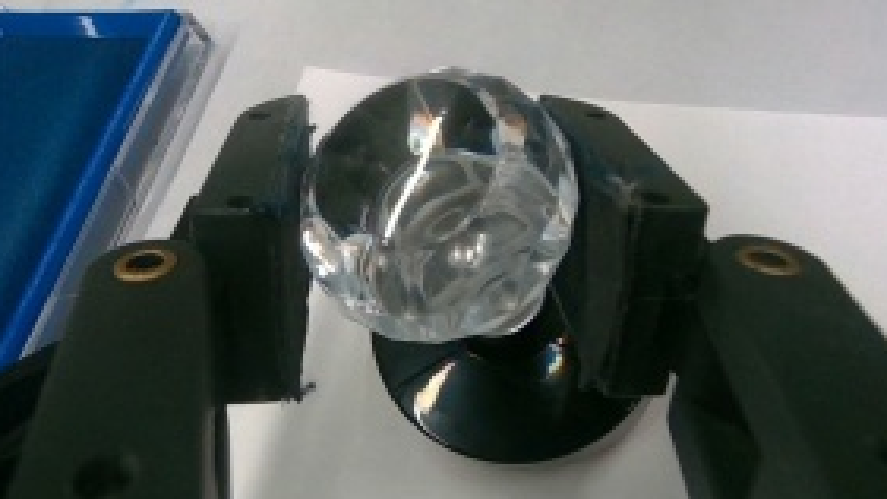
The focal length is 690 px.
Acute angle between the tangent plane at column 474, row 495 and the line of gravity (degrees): 89
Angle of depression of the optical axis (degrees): 62
